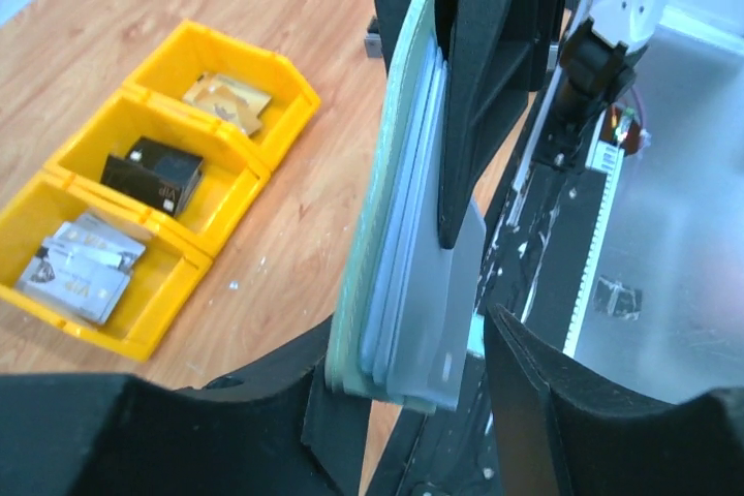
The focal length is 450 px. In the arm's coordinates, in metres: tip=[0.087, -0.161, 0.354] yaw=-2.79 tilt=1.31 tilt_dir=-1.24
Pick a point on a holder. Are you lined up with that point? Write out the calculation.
Holder: at (396, 237)
Going straight down, the gripper lands at: (425, 308)
Offset right in the image: about -0.010 m
Offset up in the image: about 0.001 m
Image right, in the arm's axes = (cos(yaw), sin(yaw)) = (cos(-2.79), sin(-2.79)) = (-0.939, -0.344)
Image up, in the arm's axes = (-sin(yaw), cos(yaw)) = (0.344, -0.939)
Move = offset right * image right + offset up * image up = -0.010 * (-0.939, -0.344) + 0.001 * (0.344, -0.939) = (0.010, 0.003) m
New position = tip + move = (0.087, -0.161) + (0.010, 0.003) = (0.097, -0.158) m
Distance to move = sqrt(0.010^2 + 0.003^2) = 0.010 m
Lined up (within 0.02 m)? 0.010 < 0.02, so yes
